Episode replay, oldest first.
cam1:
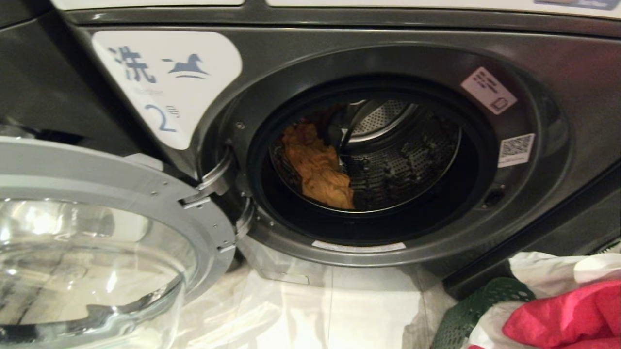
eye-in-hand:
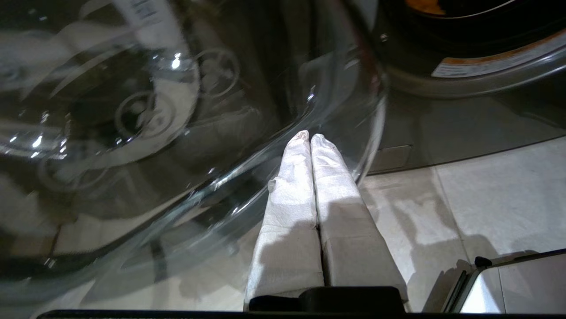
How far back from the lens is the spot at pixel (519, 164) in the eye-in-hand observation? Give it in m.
0.72 m
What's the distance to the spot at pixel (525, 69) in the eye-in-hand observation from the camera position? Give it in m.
0.52 m
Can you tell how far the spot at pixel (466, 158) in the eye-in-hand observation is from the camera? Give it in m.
0.75 m
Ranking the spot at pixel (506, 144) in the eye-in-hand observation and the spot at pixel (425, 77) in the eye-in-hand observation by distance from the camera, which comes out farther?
the spot at pixel (506, 144) in the eye-in-hand observation
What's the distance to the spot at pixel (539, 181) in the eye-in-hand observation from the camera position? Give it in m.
0.70 m
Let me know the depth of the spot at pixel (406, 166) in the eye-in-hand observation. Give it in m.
0.75 m
